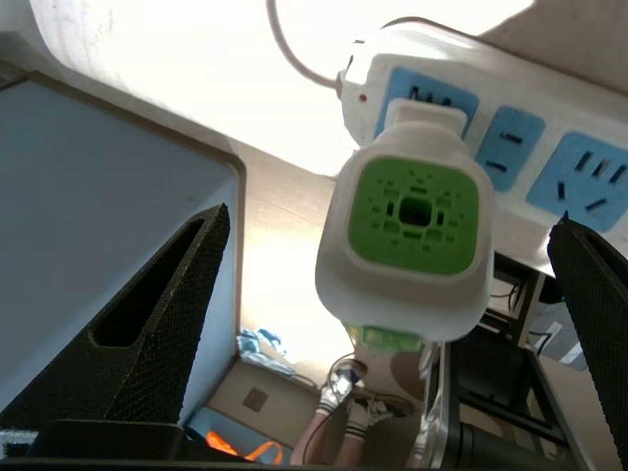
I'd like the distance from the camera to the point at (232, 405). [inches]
80.9 in.
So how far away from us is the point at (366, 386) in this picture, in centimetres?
188.6 cm.
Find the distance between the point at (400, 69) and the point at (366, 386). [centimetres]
188.1 cm.
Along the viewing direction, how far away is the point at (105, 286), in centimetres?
101.9 cm.
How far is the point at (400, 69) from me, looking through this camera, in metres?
0.166 m.
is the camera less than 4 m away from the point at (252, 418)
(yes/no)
Yes.
